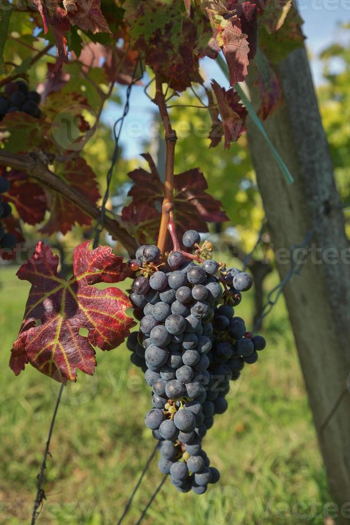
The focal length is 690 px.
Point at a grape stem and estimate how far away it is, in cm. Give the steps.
Location: (168, 165)
Endpoints: (157, 73), (163, 253)
Span in the image = sqrt((163 - 157)^2 + (253 - 73)^2) = 180 px
True span: about 14.2 cm
Depth = focal length * true span / span in the image = 690 * 14.2 / 180 = 54.4 cm
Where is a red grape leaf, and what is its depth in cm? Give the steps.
Location: (70, 312)
Endpoints: (42, 372), (103, 246)
Span in the image = sqrt((103 - 42)^2 + (372 - 246)^2) = 140 px
True span: about 10.3 cm
Depth = focal length * true span / span in the image = 690 * 10.3 / 140 = 50.8 cm
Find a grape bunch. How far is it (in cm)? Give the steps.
Location: (187, 352)
Endpoints: (187, 232), (187, 491)
Span in the image = 491 - 232 = 259 px
True span: about 19.4 cm
Depth = focal length * true span / span in the image = 690 * 19.4 / 259 = 51.7 cm
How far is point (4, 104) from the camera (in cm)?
67.0
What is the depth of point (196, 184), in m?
0.614
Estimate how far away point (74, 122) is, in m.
0.706
